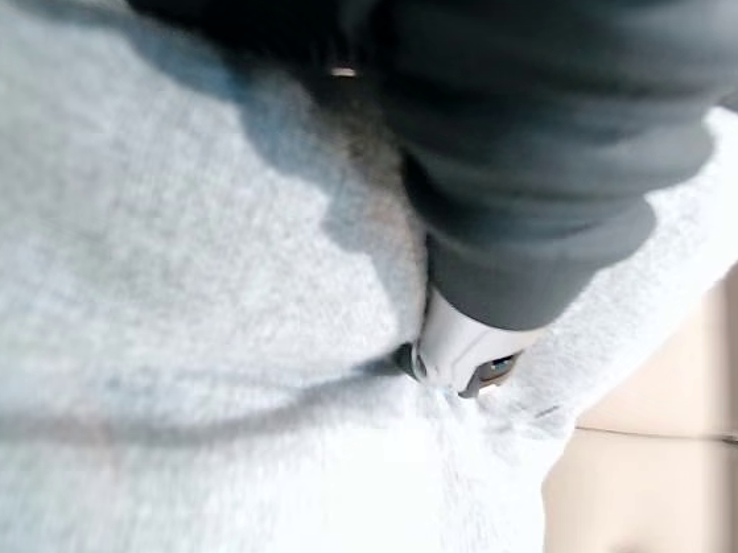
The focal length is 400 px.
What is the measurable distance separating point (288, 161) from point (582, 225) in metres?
0.05

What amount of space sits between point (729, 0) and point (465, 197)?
0.03 m

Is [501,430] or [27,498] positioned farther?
[501,430]

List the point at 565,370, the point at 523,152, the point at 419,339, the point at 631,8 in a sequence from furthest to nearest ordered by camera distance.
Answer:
1. the point at 565,370
2. the point at 419,339
3. the point at 523,152
4. the point at 631,8

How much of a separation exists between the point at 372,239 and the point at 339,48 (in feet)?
0.09

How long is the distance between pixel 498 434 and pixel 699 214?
0.07 meters

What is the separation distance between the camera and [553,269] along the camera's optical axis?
65mm

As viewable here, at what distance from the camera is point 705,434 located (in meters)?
0.80

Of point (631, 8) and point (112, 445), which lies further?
point (112, 445)

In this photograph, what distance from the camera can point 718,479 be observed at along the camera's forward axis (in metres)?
0.81

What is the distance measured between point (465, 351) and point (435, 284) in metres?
0.01

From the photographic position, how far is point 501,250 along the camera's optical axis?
2.50 inches

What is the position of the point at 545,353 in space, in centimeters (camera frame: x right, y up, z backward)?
(4.7, -2.0, -10.5)

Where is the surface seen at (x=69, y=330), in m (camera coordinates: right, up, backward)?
(-0.040, -0.007, -0.054)

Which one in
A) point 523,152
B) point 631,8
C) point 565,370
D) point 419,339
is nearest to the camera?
point 631,8

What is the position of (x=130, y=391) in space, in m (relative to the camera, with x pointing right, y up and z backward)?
(-0.036, -0.017, -0.060)

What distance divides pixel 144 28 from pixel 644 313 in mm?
108

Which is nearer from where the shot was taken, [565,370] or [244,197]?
[244,197]

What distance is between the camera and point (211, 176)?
0.06m

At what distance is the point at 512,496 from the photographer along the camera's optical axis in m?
0.11

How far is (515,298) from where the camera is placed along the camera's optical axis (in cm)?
6.8

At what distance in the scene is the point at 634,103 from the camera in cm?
4.6

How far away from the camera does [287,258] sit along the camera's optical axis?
0.199ft
